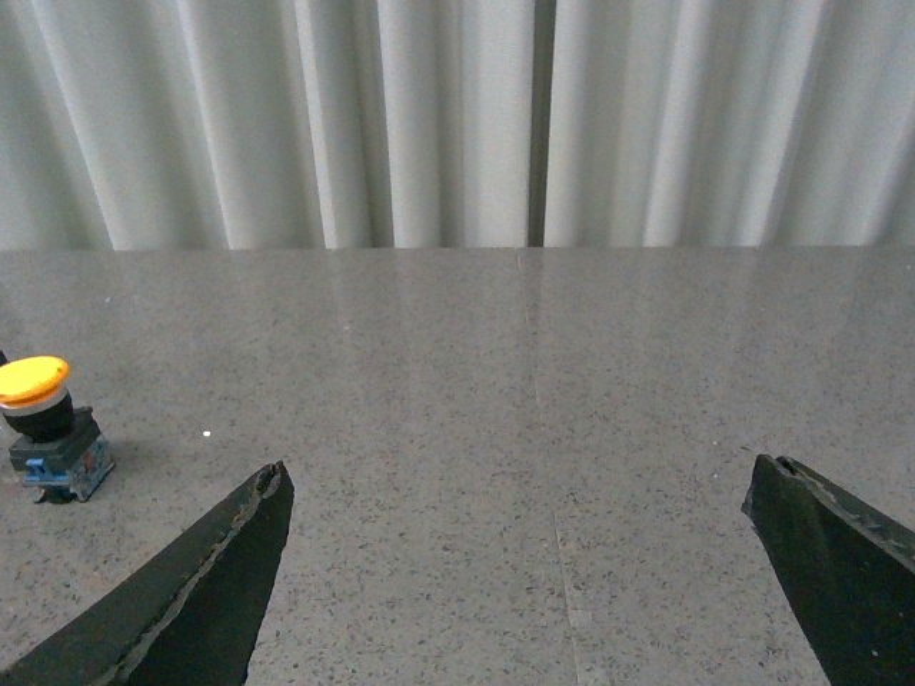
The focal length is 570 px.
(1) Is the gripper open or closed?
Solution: The gripper is open.
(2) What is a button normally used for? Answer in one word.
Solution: Pressing
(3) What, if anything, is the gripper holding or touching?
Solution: The gripper isn't holding or touching any object.
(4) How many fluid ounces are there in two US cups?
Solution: There are 16 US fluid ounces in two US cups.
(5) Sideways, where's the yellow button at (39, 423) compared to the fingertips in inches? Round it. Digits only. Use signs: + is right.
Solution: -9
